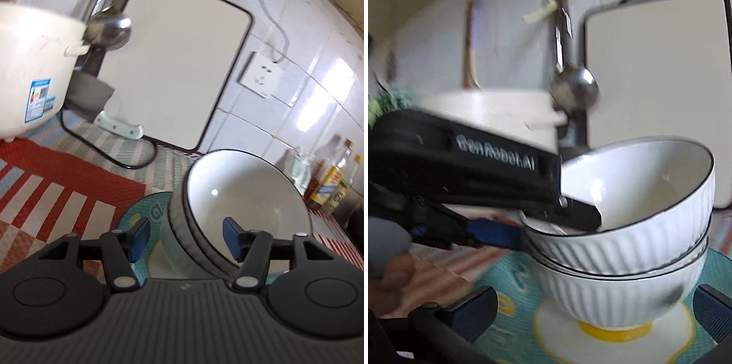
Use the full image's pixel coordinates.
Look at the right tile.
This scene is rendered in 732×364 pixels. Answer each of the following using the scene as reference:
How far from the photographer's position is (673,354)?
0.531 feet

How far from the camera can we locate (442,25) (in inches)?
35.22

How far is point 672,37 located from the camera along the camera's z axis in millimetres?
460

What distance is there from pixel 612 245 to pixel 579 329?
95mm

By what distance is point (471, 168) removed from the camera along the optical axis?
0.393 ft

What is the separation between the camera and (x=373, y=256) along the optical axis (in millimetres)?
132

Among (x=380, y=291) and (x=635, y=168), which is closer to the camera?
(x=380, y=291)

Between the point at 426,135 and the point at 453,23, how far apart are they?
3.003 ft

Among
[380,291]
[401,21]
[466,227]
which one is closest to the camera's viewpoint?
[380,291]

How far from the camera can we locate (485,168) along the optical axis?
123 millimetres

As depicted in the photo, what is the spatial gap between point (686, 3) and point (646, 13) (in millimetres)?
74

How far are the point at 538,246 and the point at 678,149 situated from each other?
11.2cm

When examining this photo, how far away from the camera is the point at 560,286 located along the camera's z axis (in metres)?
0.163

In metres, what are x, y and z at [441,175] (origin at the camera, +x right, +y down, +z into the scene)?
(-0.043, -0.003, 0.120)

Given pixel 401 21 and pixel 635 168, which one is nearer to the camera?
pixel 635 168

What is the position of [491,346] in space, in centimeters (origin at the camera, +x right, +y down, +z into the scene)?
(-3.8, 9.7, 17.1)

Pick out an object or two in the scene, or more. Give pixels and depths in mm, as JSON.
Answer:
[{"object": "fried-egg design", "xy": [616, 345], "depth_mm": 179}, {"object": "bottom bowl", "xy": [620, 293], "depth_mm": 147}, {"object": "top bowl", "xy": [642, 203], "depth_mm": 215}]

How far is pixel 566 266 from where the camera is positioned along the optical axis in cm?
15.5
